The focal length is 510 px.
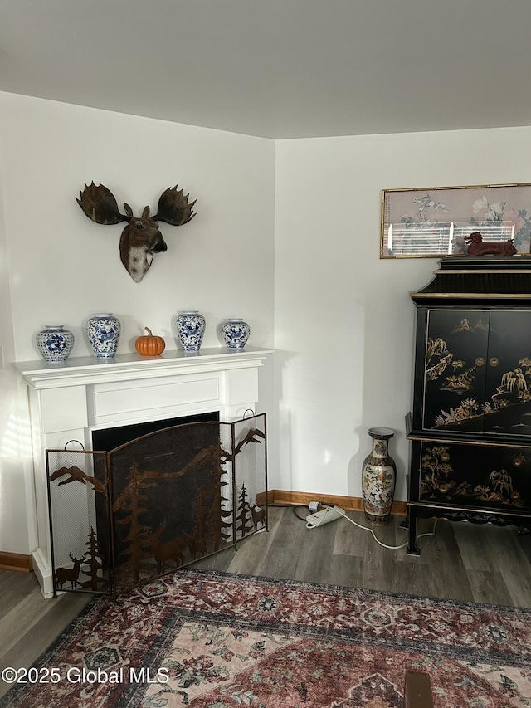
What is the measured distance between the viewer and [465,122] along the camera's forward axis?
2924mm

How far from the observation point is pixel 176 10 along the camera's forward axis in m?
1.76

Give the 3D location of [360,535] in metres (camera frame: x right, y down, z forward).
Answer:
(0.58, 1.10, 3.10)

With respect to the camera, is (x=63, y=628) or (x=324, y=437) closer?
(x=63, y=628)

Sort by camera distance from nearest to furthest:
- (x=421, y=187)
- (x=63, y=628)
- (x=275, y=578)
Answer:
(x=63, y=628), (x=275, y=578), (x=421, y=187)

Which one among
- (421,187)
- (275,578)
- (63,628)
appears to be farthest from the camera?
(421,187)

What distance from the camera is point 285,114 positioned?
2812mm

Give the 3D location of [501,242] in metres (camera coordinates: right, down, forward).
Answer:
(1.28, -0.60, 2.77)

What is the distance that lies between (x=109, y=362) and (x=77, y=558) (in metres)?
0.97

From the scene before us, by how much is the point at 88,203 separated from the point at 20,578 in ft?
6.46

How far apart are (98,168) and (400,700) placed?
279cm

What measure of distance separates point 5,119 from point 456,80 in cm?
215

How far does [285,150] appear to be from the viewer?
10.8 ft

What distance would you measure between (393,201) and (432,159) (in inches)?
12.9

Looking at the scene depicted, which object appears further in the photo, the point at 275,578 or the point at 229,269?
the point at 229,269

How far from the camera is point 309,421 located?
3.49m

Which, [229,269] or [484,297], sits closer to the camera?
[484,297]

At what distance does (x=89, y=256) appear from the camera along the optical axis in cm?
274

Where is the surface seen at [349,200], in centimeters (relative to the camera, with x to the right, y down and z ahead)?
(54, -98, 326)

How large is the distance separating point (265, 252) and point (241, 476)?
1.44 meters

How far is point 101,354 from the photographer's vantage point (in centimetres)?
260

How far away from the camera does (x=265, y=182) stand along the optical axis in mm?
3305

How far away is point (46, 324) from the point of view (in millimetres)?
2633
